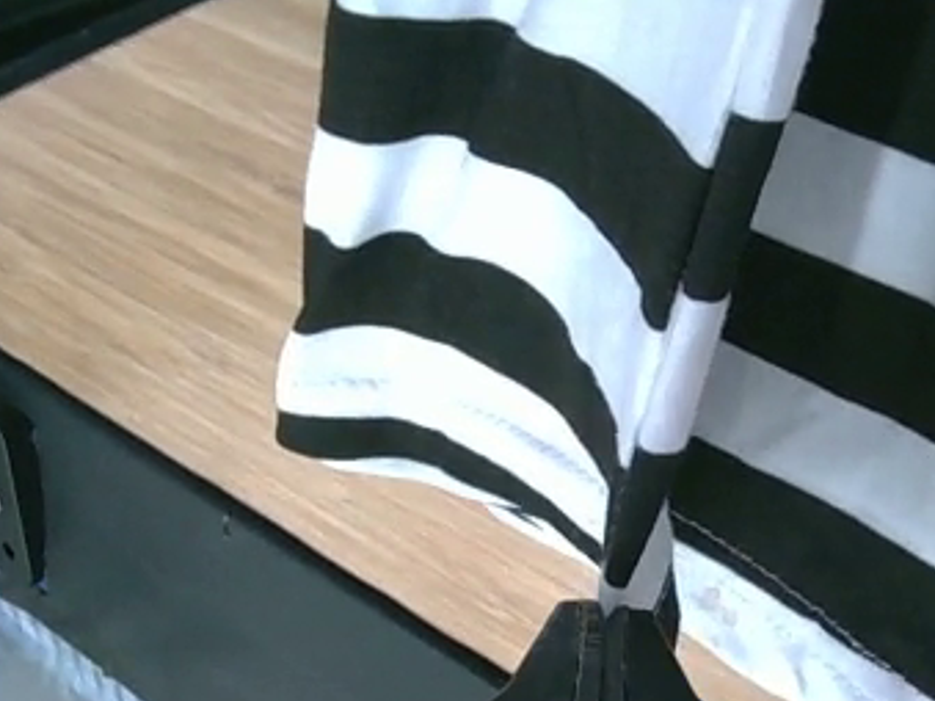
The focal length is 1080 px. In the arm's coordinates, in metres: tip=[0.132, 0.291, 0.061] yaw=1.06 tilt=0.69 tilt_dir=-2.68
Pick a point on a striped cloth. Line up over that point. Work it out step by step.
Striped cloth: pixel (820, 222)
Where the gripper would land: (740, 515)
Gap right in the picture ≈ 0.008 m
Gap up in the picture ≈ 0.048 m
Picture right, in the arm's axes = (cos(yaw), sin(yaw)) = (cos(1.06), sin(1.06)) = (0.489, 0.872)
Picture up, in the arm's axes = (-sin(yaw), cos(yaw)) = (-0.872, 0.489)
Move = gap right · picture right + gap up · picture up = 0.008 · (0.489, 0.872) + 0.048 · (-0.872, 0.489) = (-0.038, 0.030) m
New position = tip + move = (0.132, 0.291) + (-0.038, 0.030) = (0.094, 0.321) m
Distance to move = √((-0.038)² + 0.030²) = 0.048 m
Lined up before the move (within 0.02 m)? 0.048 ≥ 0.02, so no
